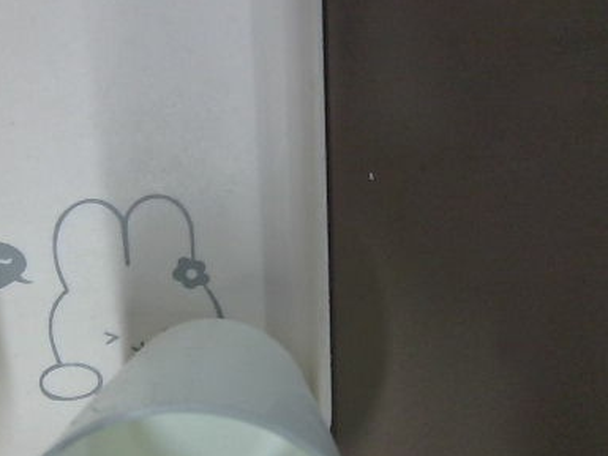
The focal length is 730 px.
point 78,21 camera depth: 201 mm.
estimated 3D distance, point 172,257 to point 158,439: 59 mm.
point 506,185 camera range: 217 mm.
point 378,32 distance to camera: 207 mm.
